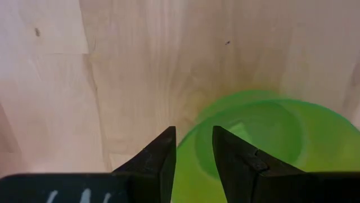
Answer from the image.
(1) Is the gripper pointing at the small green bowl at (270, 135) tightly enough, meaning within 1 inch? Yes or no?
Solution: No
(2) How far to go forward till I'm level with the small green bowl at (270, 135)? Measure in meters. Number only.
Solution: 0.024
